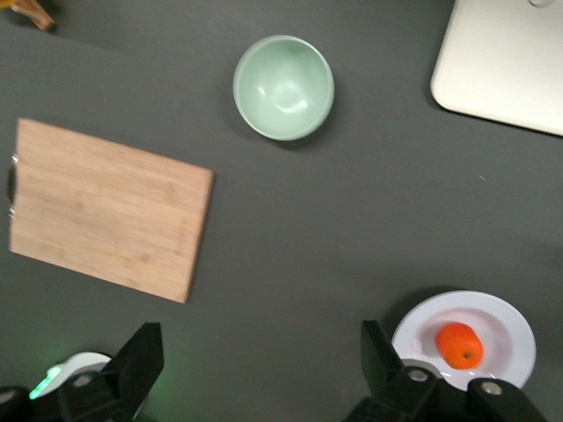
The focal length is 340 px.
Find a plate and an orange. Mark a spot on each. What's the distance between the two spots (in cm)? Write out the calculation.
Plate: at (505, 334), depth ≈ 54.2 cm
Orange: at (458, 343), depth ≈ 51.5 cm
Offset in the image plane ≈ 8.9 cm
Depth offset = 54.2 − 51.5 = 2.7 cm
Total distance = √(offset in the image plane² + depth offset²) = √(8.9² + 2.7²) = 9.3 cm
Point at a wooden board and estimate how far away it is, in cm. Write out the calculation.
Position in the image: (110, 211)
Edges: (17, 186), (200, 237)
Size in pixels = √((200 − 17)² + (237 − 186)²) = 190 px
Actual size ≈ 33.1 cm
Distance from the camera = focal length × actual size / size in pixels = 340 × 33.1 / 190 = 59.2 cm
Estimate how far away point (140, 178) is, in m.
0.56
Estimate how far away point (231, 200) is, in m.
0.56
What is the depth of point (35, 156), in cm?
56.6
